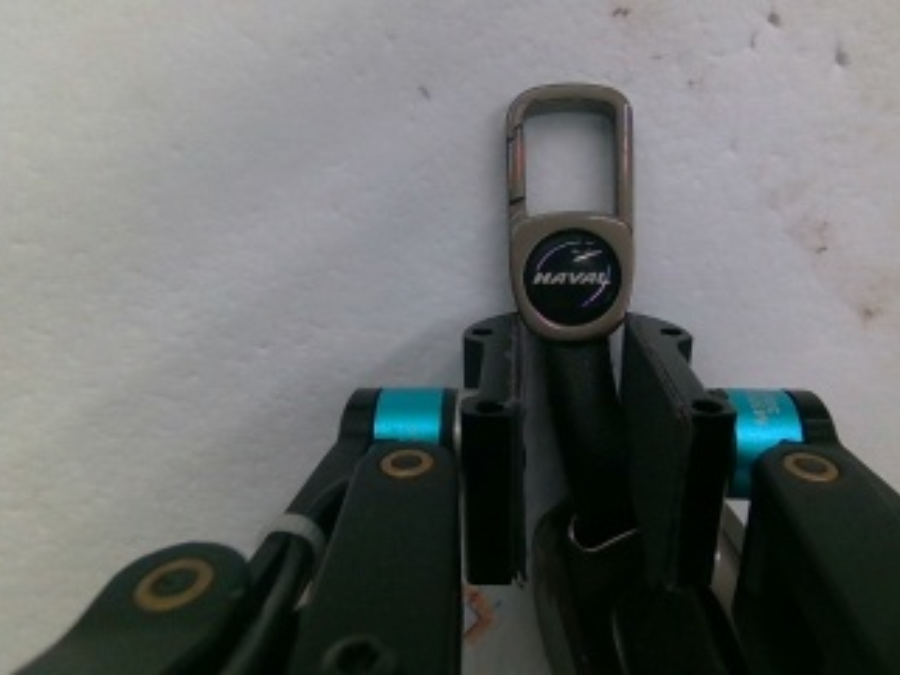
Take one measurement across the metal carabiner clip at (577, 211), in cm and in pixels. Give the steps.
True span: about 2.1 cm
Edge pixels: (507, 213), (631, 211)
Apparent span = sqrt((631 - 507)^2 + (213 - 211)^2) = 124 px
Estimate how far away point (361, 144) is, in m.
0.104
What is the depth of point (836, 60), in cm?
11.0
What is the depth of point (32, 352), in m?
0.102
